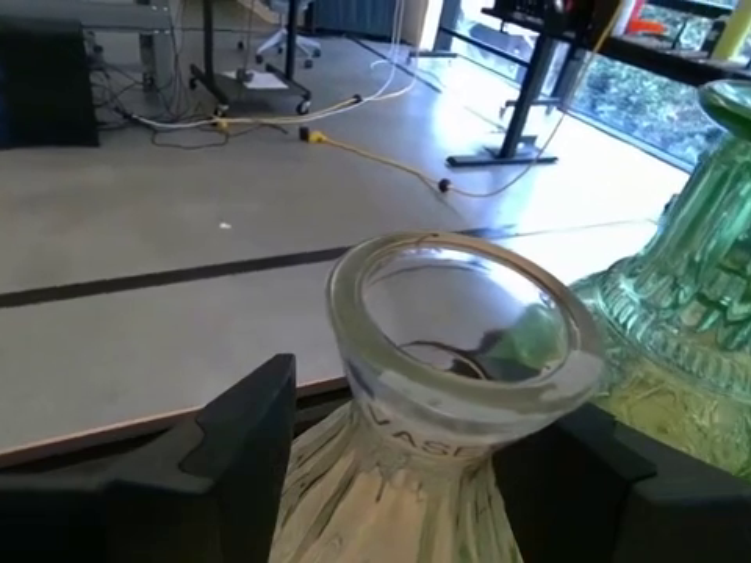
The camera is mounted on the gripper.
Q: How much do the fingers need to go left or right to get in line with the green vase at (712, 305)? A rough figure will do. Tell me briefly.
A: Just about 7 cm to the right.
Q: Tell me whether the hand should shift up or down, as the wrist camera sees it, to point at the green vase at (712, 305). Tell me briefly.
A: I'd say up.
Q: The green vase at (712, 305) is how far from the camera? A rough figure will do. Tell me briefly.
A: Its depth is about 11 cm.
